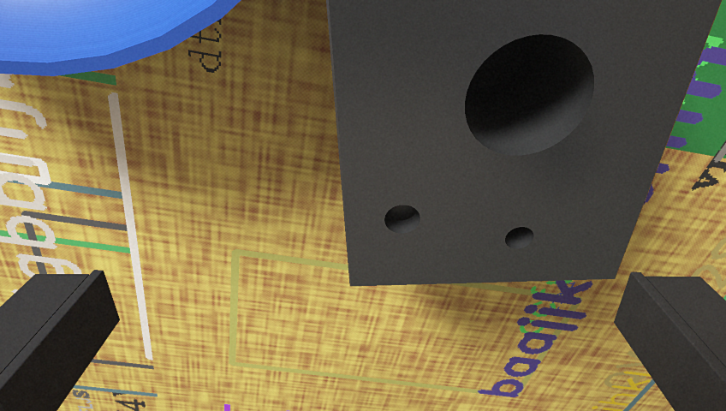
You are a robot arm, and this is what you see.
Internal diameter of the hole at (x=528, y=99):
27 mm
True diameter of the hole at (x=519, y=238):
7 mm
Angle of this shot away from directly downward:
35 degrees
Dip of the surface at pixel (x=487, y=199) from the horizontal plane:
0 degrees
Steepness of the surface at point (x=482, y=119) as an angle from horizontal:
90 degrees
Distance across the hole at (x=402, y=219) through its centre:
9 mm
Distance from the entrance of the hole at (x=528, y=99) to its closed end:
43 mm
